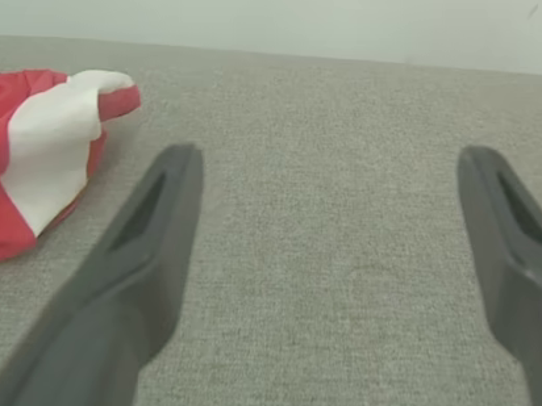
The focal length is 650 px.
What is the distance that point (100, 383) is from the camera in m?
0.07

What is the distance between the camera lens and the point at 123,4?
64.1 centimetres

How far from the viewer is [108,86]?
0.980 ft

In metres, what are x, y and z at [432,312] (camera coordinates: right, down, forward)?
(0.065, 0.043, 0.256)

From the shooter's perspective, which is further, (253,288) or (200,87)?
(200,87)

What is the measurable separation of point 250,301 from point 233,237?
3.8cm

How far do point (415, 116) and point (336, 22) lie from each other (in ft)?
0.95

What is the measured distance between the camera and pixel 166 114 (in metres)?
0.37

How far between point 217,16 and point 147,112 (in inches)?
11.90

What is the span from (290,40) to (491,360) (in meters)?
0.48

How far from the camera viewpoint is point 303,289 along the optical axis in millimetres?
264

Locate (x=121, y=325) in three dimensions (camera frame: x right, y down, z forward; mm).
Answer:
(-18, 15, 80)

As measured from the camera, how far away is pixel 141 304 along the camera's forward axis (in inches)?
3.35

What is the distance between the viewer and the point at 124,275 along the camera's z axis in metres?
0.08

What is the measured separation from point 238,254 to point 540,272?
205 millimetres

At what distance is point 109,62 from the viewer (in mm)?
446

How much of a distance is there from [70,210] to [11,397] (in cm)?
23.8

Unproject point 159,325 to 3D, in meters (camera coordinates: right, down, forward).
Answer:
(-0.015, 0.016, 0.090)

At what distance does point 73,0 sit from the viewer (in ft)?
2.10
